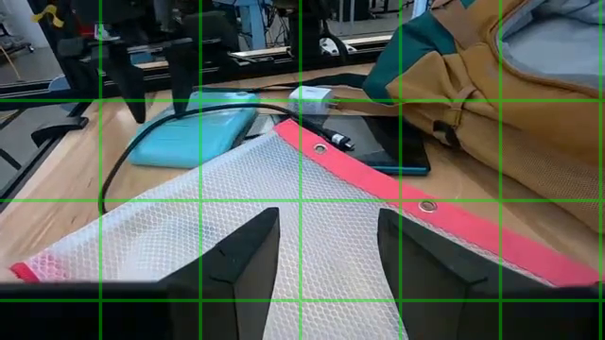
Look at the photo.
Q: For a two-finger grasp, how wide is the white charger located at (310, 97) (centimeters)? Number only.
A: 5.2
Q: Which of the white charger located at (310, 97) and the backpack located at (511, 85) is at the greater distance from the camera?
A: white charger
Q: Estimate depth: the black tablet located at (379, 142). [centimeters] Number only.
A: 31.7
